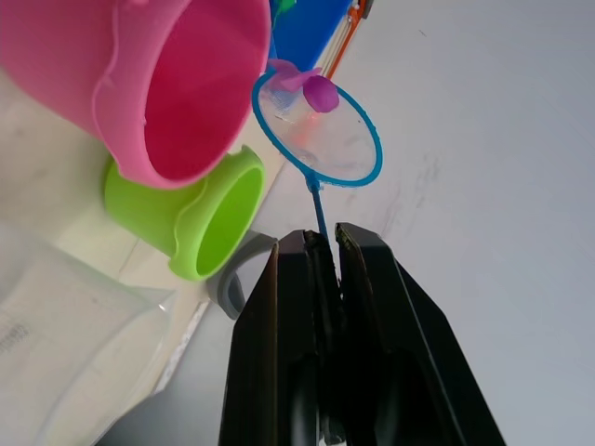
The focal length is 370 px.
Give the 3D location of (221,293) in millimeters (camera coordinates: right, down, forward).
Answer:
(-139, 132, 660)

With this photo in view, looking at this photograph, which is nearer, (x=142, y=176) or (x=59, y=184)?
(x=142, y=176)

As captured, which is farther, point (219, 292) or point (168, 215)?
point (219, 292)

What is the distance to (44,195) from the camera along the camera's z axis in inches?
9.44

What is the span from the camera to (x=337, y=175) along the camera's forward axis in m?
0.175

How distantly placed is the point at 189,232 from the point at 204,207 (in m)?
0.022

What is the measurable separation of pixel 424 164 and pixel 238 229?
0.505 metres

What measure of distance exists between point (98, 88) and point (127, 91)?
0.042 ft

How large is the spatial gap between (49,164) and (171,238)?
3.55 inches

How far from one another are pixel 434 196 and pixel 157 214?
59.7 cm

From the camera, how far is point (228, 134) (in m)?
0.230

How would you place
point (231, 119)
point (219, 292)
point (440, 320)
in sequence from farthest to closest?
1. point (219, 292)
2. point (231, 119)
3. point (440, 320)

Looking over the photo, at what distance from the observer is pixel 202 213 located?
10.61 inches

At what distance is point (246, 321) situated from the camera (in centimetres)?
6.4

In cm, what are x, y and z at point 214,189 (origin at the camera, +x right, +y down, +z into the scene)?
(-6.2, -2.2, 26.8)

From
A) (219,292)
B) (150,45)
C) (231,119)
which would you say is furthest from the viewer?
(219,292)

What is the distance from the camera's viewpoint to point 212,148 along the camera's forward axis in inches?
9.00

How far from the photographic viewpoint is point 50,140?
8.73 inches

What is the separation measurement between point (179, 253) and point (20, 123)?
124 mm

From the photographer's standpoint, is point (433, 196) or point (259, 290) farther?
point (433, 196)

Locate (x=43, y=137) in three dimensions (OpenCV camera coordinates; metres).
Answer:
(-0.153, -0.049, 0.217)

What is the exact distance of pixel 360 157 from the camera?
0.193 meters

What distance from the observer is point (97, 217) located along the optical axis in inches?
11.78
